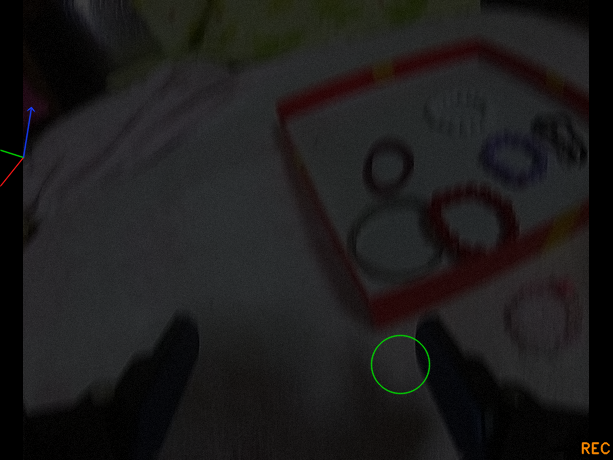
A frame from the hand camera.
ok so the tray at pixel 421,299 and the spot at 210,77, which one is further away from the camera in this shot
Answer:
The spot at 210,77
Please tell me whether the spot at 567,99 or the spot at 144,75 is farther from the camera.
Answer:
The spot at 144,75
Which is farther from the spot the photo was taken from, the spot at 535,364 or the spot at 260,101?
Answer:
The spot at 260,101
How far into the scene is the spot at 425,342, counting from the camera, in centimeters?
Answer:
10.8 centimetres
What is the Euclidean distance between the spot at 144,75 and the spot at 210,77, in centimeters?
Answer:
21.0 centimetres
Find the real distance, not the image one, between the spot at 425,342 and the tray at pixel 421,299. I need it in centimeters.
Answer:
7.3 centimetres
